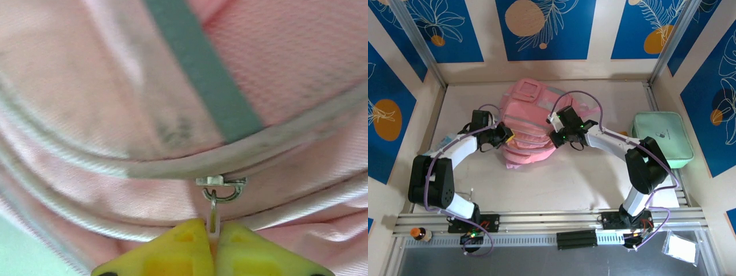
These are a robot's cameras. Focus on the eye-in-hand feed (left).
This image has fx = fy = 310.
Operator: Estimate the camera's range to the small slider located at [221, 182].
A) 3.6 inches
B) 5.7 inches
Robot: A
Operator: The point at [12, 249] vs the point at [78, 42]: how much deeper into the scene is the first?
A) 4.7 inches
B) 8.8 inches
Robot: A
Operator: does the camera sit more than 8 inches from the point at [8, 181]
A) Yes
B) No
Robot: B
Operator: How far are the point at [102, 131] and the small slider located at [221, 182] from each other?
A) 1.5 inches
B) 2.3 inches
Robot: A
